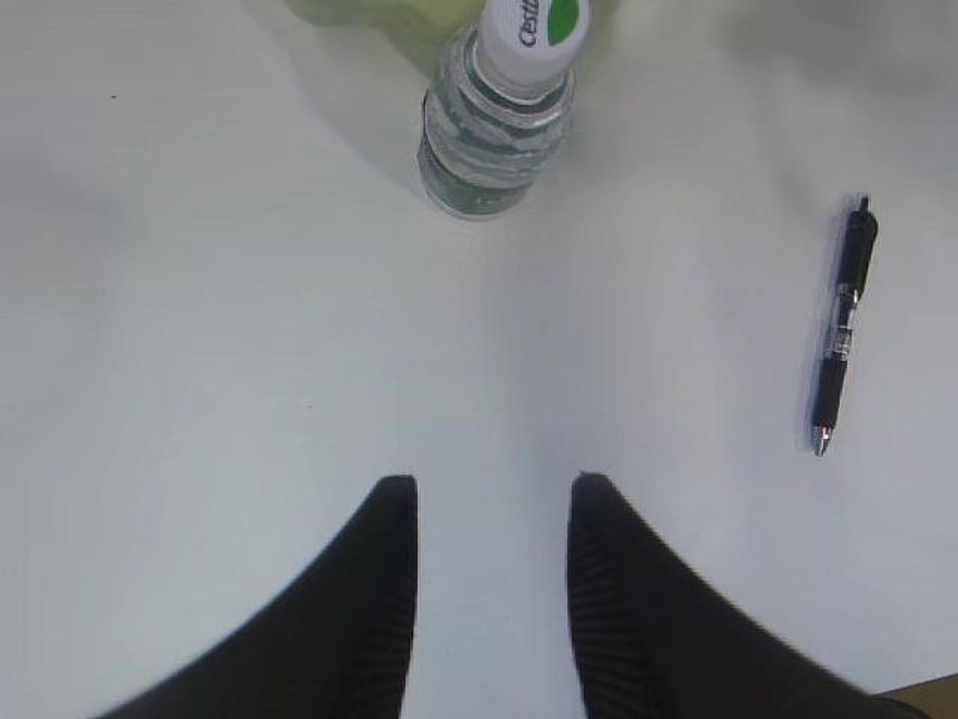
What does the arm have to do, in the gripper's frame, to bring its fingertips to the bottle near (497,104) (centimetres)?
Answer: 0.3 cm right / 5.9 cm up / 17.1 cm forward
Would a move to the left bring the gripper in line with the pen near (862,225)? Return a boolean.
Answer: False
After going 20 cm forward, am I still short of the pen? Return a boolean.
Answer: True
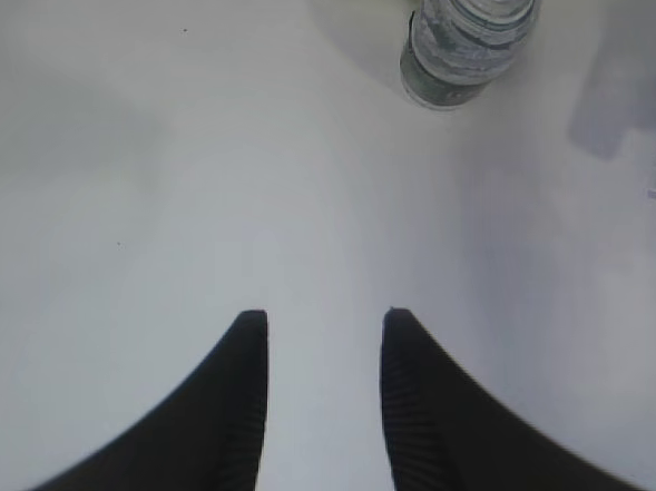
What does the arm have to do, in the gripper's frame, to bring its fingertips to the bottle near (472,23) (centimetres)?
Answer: 6.9 cm right / 6.3 cm up / 16.5 cm forward
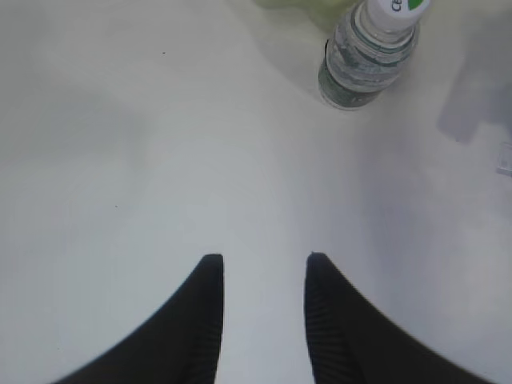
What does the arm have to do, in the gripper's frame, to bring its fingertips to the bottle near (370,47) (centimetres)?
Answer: 6.9 cm right / 6.4 cm up / 16.5 cm forward
